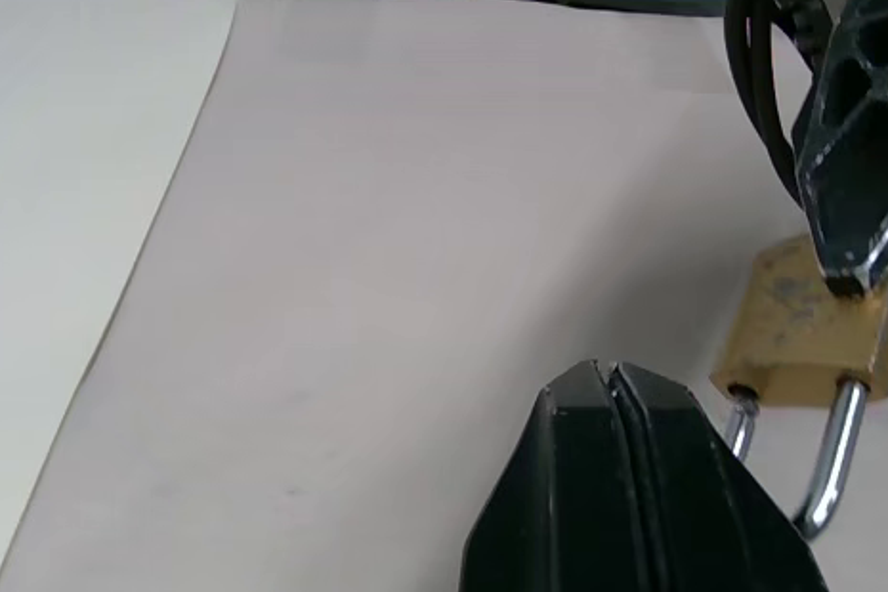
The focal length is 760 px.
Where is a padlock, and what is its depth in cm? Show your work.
Location: (808, 346)
Edge pixels: (727, 342), (877, 399)
Size in the image = √((877 − 727)² + (399 − 342)²) = 160 px
Physical size ≈ 2.0 cm
Depth = focal length × physical size / size in the image = 760 × 2.0 / 160 = 9.5 cm
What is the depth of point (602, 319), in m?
0.306
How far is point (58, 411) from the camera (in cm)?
25.4
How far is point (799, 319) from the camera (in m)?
0.094
